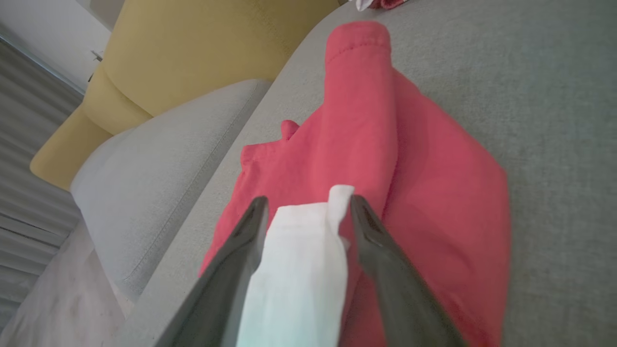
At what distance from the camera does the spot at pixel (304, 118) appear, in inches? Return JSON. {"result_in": 9.2}
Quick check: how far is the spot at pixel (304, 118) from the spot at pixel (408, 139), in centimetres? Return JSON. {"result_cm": 12.9}
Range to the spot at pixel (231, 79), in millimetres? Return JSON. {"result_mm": 685}
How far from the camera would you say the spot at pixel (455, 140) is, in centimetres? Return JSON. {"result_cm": 11.2}
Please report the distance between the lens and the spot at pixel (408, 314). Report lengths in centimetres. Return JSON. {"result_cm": 6.2}
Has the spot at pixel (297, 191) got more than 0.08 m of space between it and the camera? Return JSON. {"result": true}
